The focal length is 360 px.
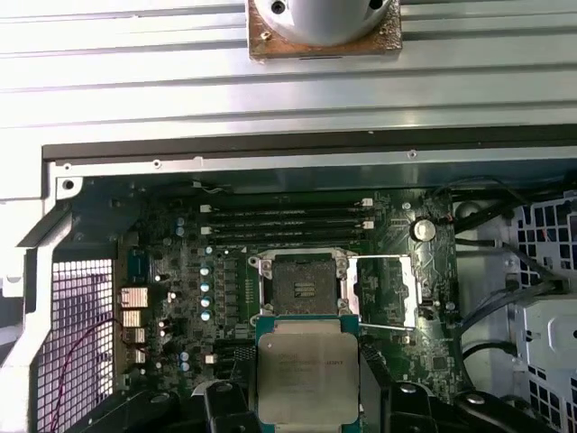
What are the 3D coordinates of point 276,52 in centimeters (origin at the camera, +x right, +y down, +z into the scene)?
(-1.1, -17.0, 36.2)

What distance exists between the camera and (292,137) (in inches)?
7.52

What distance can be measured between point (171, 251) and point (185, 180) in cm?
8.4

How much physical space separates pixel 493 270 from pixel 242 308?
246mm

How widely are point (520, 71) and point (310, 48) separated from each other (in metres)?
0.217

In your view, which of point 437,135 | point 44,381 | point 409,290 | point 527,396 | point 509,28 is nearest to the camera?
point 437,135

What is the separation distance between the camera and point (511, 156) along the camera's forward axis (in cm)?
18.8

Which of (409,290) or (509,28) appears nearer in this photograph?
(409,290)

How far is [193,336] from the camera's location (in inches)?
13.09

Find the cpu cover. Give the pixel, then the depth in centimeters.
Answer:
[383, 290], 33.2 centimeters

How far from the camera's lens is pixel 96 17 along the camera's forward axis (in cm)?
37.8

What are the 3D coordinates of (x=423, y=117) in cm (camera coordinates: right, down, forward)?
(13.9, -10.4, 36.3)

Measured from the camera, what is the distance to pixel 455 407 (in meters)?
0.106

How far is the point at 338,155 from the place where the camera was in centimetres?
19.0

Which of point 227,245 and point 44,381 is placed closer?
point 44,381

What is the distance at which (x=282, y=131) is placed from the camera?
36.8 centimetres

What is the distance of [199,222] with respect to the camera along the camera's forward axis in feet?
1.112

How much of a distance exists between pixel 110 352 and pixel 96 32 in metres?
0.325
